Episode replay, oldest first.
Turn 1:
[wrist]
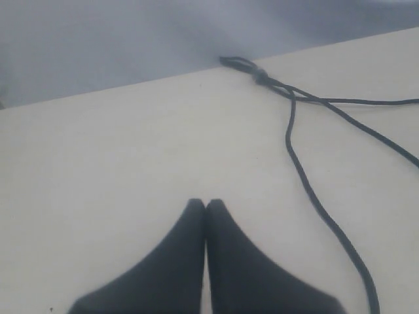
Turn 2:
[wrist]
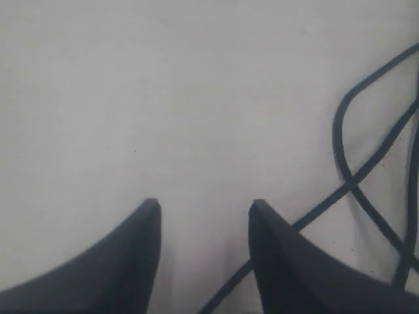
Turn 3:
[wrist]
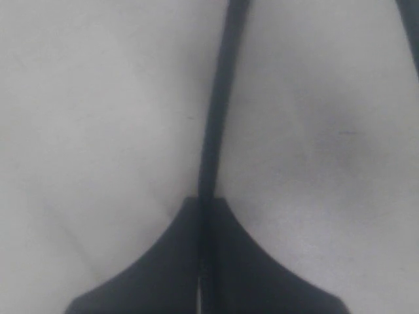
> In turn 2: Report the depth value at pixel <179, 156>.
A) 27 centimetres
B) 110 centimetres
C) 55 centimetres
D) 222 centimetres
A
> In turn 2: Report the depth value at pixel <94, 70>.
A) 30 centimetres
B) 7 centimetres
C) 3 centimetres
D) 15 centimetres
A
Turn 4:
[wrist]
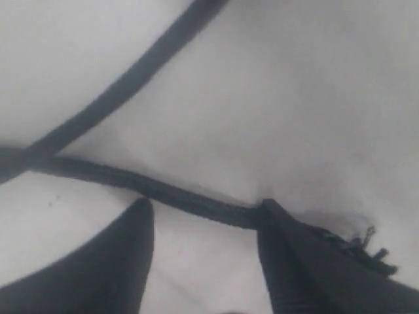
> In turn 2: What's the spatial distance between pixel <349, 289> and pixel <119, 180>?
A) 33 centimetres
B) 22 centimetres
B
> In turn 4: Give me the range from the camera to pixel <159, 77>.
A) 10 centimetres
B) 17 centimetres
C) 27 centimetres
A
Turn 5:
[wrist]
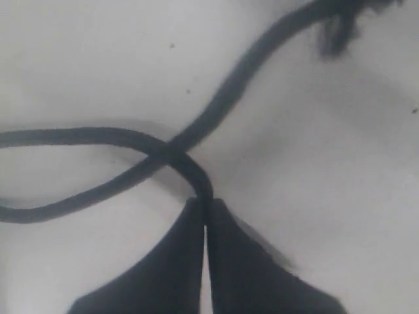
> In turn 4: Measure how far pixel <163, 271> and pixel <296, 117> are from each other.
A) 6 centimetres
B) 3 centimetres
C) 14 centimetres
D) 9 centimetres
D
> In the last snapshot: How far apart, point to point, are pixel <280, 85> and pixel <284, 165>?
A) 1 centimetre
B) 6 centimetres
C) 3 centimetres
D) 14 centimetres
C
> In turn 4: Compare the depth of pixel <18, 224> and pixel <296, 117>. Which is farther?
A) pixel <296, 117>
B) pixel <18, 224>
B
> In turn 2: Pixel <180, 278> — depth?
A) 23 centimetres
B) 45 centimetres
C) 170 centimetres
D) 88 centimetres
A
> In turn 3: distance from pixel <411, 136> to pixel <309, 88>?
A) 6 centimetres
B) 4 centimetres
B
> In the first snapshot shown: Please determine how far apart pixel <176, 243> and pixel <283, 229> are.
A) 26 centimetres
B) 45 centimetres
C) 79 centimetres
A
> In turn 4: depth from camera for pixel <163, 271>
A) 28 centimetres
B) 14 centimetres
B
